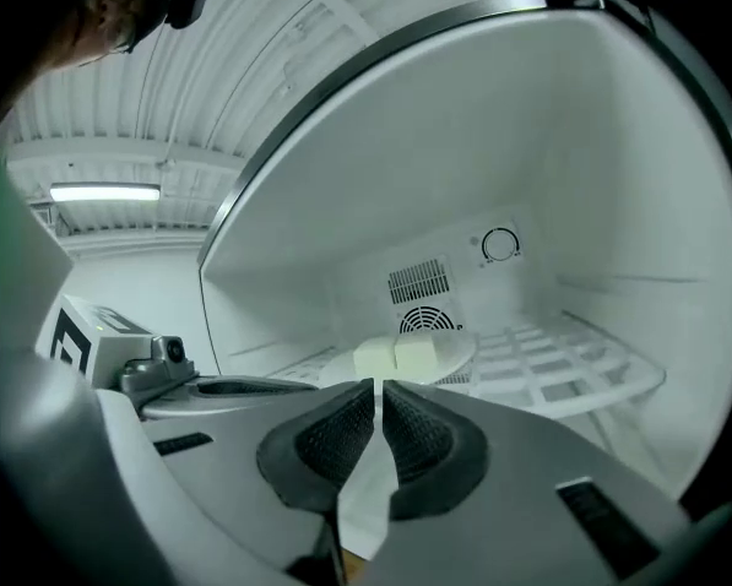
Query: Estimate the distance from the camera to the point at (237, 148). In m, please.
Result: 1.85
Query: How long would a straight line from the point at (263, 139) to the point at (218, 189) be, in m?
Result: 1.17
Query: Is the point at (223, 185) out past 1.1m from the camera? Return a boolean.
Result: true
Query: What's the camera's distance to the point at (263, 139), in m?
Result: 1.88
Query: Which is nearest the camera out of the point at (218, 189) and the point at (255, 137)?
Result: point at (255, 137)
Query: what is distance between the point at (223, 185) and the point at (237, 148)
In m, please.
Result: 0.74
